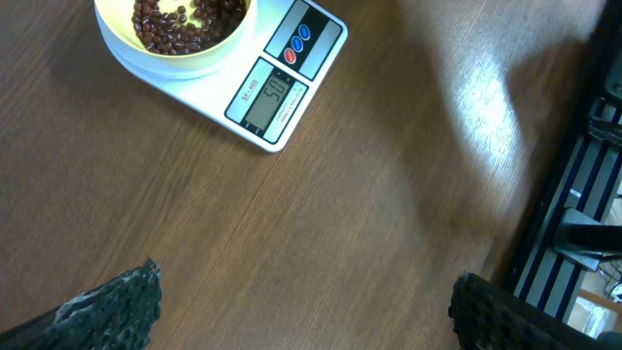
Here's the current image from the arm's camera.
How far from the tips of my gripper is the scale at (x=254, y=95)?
0.235 meters
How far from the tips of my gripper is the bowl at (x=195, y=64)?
0.230 meters
